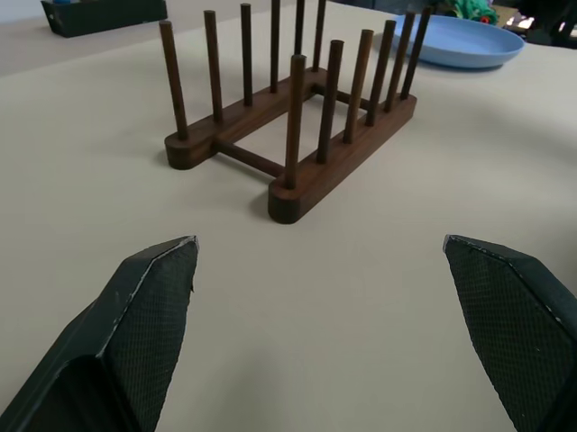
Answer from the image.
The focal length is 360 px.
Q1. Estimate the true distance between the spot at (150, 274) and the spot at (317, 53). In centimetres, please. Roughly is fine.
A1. 35 cm.

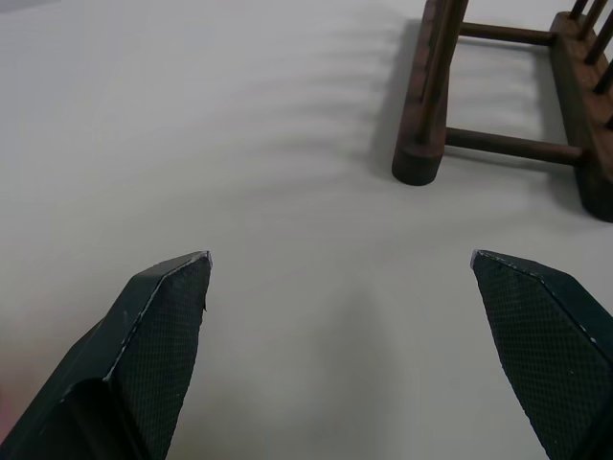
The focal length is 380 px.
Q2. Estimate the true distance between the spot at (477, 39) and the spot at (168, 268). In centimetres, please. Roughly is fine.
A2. 32 cm.

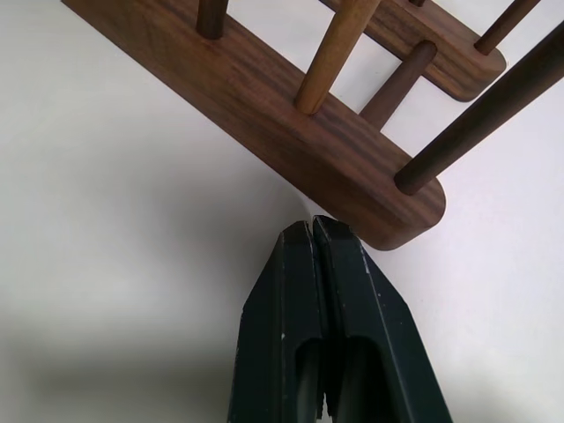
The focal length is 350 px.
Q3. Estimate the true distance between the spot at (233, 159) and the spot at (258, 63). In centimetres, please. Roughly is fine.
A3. 3 cm.

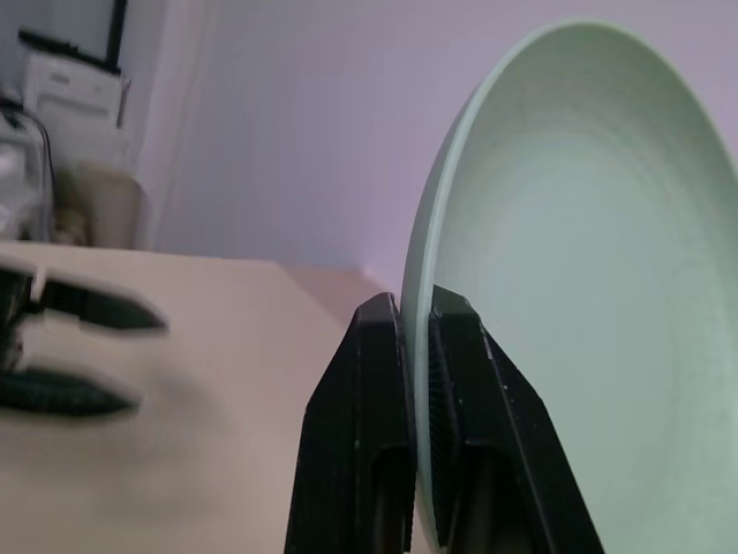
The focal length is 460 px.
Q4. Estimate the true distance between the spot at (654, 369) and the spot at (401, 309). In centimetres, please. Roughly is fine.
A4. 13 cm.

